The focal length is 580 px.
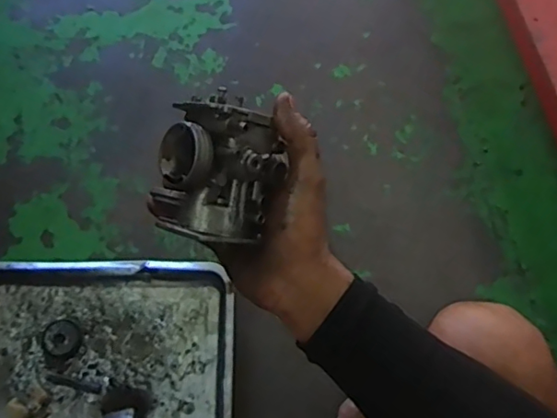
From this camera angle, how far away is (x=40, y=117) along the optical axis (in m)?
1.009

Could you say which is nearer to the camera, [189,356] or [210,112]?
[210,112]

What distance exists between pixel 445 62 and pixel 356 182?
300 millimetres

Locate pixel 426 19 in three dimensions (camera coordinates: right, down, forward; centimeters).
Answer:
(28.3, -36.2, 110.9)

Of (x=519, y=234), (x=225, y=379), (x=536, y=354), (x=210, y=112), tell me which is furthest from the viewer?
(x=519, y=234)

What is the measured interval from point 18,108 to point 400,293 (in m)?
0.723

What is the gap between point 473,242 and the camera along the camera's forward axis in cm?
94.1

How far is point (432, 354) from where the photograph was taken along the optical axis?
381 mm

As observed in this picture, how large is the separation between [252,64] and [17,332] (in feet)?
1.937

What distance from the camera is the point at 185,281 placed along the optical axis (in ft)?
2.853

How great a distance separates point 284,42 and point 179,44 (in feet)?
0.641

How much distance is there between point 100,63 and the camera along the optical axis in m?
1.057

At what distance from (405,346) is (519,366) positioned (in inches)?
4.35

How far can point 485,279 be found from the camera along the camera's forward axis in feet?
2.984

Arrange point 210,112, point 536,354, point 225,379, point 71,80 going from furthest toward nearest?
point 71,80
point 225,379
point 536,354
point 210,112

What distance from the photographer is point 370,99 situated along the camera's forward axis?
1.037 m

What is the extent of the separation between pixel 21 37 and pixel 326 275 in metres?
0.927

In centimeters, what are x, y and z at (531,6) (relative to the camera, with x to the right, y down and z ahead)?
(40.3, -32.2, 92.4)

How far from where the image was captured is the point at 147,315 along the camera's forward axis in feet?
2.845

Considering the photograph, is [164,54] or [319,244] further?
[164,54]

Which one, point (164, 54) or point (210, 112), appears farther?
point (164, 54)

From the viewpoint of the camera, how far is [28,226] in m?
0.936

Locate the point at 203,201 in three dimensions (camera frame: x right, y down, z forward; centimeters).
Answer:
(-5.0, -0.5, 38.1)
